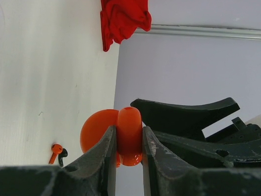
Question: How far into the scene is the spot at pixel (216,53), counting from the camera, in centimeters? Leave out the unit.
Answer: 78.9

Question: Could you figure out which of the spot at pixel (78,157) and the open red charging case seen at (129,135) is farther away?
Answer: spot at pixel (78,157)

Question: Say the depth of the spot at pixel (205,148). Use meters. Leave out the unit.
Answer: 0.151

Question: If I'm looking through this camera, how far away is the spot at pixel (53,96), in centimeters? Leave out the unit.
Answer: 28.9

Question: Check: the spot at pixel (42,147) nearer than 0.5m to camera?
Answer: yes

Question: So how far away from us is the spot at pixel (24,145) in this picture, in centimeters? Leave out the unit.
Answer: 22.8

